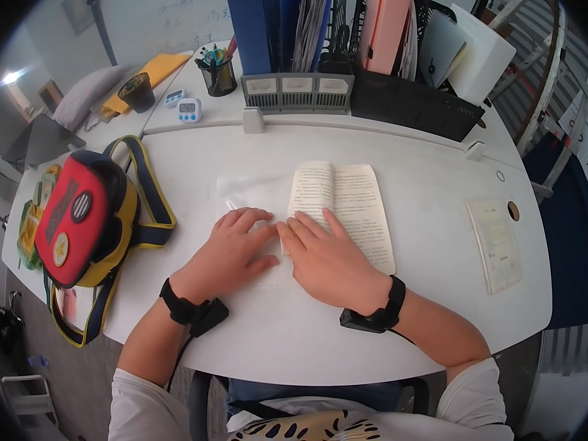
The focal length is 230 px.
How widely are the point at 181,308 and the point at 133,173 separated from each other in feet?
1.201

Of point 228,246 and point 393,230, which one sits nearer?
point 228,246

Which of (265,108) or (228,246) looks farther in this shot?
(265,108)

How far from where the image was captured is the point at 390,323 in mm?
244

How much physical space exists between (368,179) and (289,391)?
19.22 inches

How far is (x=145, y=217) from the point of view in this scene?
1.248 ft

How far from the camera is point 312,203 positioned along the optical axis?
0.372m

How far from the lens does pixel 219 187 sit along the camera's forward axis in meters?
0.406

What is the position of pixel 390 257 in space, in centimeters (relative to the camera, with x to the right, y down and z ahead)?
(15.9, 6.0, 34.4)

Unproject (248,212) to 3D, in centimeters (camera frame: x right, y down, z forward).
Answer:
(-6.8, -1.3, 33.5)

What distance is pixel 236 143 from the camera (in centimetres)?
44.9

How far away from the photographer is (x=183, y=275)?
274mm

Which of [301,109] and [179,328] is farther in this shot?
[301,109]

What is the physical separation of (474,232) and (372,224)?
0.844ft

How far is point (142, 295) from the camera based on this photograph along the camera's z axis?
351 millimetres

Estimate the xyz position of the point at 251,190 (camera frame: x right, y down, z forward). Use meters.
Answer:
(-0.077, -0.055, 0.405)

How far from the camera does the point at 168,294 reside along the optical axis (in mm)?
256

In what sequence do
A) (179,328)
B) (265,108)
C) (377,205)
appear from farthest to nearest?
(265,108) → (377,205) → (179,328)

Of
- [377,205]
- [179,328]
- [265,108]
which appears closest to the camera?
[179,328]

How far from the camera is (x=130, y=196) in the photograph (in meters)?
0.358

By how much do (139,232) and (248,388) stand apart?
1.380ft

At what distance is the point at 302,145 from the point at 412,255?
30.7 centimetres

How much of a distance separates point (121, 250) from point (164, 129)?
32.4 centimetres
